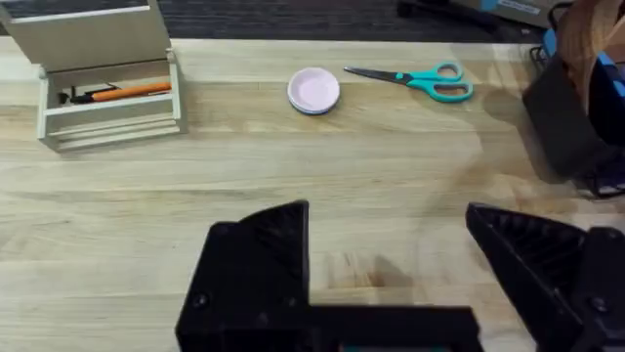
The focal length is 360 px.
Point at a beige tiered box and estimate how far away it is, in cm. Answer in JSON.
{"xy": [103, 82], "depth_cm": 54.3}
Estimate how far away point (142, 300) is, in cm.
43.9
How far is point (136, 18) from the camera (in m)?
0.470
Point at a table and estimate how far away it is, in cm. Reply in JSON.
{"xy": [293, 166], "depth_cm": 52.0}
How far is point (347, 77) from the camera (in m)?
0.587
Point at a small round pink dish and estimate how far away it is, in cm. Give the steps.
Pixel: (314, 90)
Endpoints: (286, 91), (339, 91)
Size in the image = 339 - 286 = 53 px
Real size ≈ 8.3 cm
Depth = focal length × real size / size in the image = 360 × 8.3 / 53 = 56.4 cm
